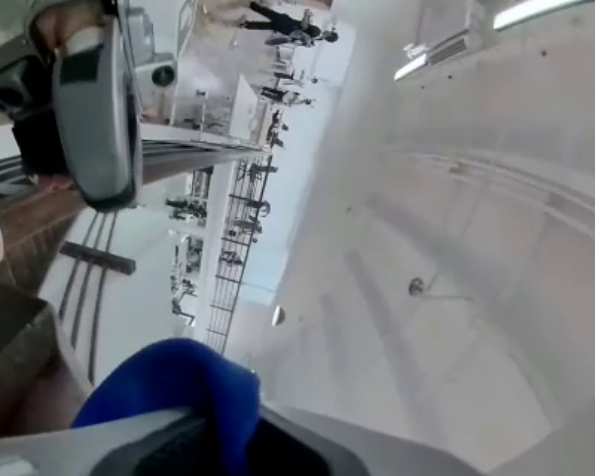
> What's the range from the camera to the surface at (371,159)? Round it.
Looks like 585 cm.
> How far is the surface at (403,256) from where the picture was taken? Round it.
It's roughly 379 cm from the lens.
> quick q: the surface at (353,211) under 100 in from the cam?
No
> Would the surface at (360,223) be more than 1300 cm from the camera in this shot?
No
